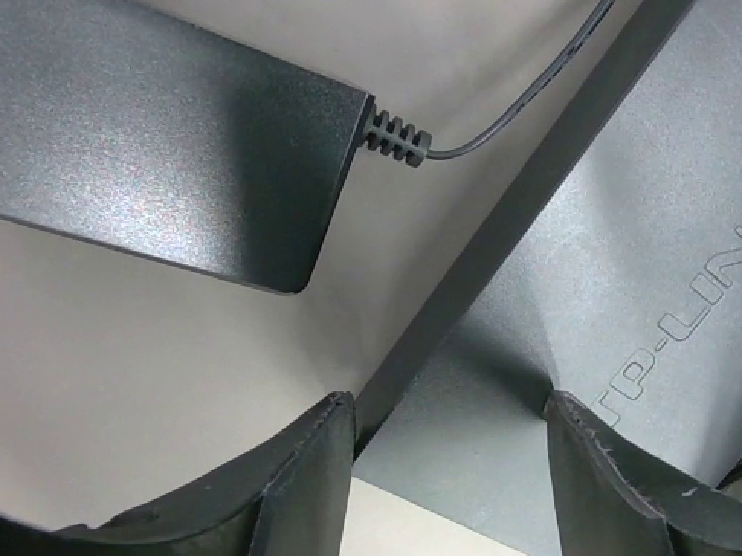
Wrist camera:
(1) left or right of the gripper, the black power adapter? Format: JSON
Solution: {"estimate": "left"}
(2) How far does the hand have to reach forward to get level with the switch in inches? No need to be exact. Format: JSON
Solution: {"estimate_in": 1}
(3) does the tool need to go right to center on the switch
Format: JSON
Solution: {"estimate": true}
